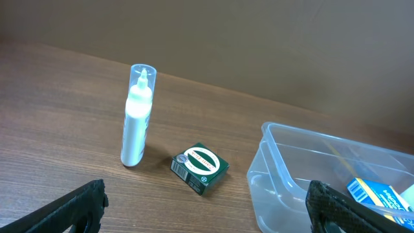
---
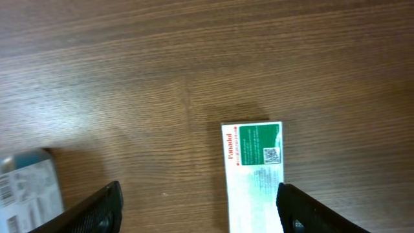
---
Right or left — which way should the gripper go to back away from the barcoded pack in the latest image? Right.
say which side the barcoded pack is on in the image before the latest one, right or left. Right.
